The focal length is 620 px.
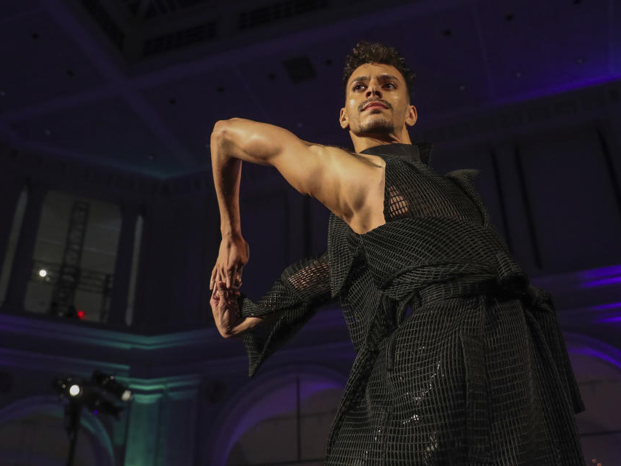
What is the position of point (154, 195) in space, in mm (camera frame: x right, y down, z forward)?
(-3357, -808, 13287)

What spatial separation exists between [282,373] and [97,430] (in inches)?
129

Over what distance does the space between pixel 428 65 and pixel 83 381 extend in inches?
284

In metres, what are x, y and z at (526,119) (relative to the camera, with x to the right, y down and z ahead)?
(3.92, -2.05, 11.23)

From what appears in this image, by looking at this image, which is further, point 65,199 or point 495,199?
point 65,199

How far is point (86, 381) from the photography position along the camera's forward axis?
8812 millimetres

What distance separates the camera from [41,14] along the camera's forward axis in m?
9.20

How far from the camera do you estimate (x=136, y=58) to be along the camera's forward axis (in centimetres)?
1093

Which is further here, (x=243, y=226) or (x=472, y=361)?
(x=243, y=226)

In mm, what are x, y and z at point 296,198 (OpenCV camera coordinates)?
(-277, -691, 12342)

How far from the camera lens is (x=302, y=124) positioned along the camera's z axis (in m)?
11.6

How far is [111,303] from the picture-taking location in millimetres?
11854

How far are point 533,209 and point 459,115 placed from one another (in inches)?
88.1

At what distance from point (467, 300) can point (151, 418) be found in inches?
415

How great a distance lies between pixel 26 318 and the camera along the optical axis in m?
10.5

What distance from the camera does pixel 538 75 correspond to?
418 inches

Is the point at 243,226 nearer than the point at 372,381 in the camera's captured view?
No

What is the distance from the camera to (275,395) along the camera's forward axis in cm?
1084

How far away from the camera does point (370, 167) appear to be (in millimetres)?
1353

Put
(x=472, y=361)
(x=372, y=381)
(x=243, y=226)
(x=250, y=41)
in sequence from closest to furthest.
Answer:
1. (x=472, y=361)
2. (x=372, y=381)
3. (x=250, y=41)
4. (x=243, y=226)

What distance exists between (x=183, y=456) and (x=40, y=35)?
281 inches

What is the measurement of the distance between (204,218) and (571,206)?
6999mm

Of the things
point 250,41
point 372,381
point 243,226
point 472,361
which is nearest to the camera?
point 472,361
